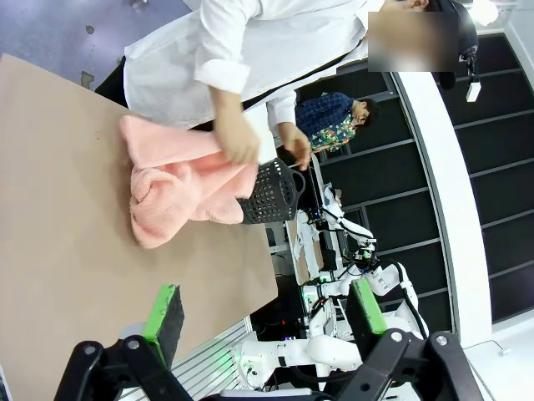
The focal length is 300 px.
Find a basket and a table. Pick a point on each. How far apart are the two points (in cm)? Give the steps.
Basket: at (270, 193), depth ≈ 101.6 cm
Table: at (67, 209), depth ≈ 44.5 cm
Difference across the image ≈ 36.2 cm
Depth difference = 101.6 − 44.5 = 57.1 cm
Total distance = √(difference across the image² + depth difference²) = √(36.2² + 57.1²) = 67.6 cm
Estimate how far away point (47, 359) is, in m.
0.33
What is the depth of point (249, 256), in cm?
114.6
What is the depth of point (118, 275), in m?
0.52
